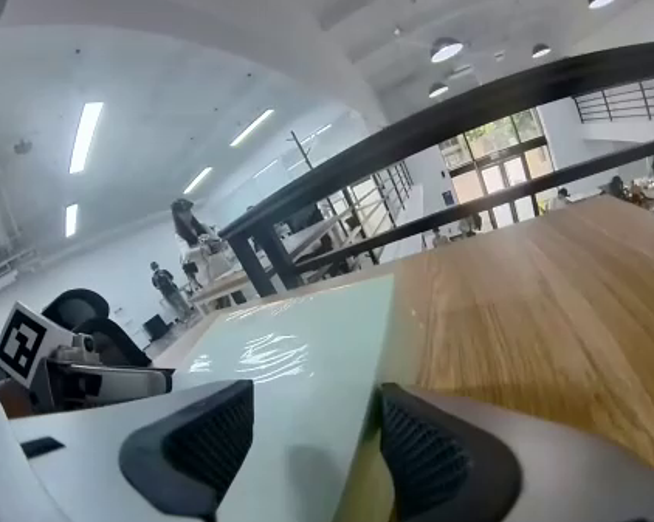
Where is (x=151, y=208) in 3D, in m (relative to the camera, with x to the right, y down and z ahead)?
(-5.004, -1.565, 5.683)

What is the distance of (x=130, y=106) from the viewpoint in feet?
8.74

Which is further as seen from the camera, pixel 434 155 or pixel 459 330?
pixel 434 155

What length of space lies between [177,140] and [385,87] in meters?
5.83

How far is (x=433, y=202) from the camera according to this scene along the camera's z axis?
24.635 feet

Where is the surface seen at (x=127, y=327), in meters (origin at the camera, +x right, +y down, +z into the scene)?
(-4.864, 1.597, 4.529)

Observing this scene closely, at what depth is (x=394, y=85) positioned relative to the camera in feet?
20.09

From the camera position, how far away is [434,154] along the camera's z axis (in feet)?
22.53

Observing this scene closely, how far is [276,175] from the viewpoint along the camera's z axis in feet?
19.53

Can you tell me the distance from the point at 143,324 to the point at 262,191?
4739 mm

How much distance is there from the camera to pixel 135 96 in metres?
2.56

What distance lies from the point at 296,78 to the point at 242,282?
6.985 ft

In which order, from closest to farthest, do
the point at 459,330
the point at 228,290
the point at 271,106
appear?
the point at 459,330, the point at 228,290, the point at 271,106

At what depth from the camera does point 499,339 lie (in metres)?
0.20

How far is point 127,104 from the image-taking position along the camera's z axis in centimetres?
258.8

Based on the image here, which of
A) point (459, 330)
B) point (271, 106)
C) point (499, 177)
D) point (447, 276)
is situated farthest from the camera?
point (499, 177)

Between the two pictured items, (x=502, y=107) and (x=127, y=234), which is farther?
(x=127, y=234)

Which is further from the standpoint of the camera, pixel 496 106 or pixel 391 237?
pixel 391 237

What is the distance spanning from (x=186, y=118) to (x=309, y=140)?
2.85m

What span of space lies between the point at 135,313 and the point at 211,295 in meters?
5.35

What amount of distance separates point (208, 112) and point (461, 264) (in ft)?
18.44

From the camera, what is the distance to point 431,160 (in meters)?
6.98

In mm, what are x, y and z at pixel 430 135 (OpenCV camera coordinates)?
(224, -272, 458)
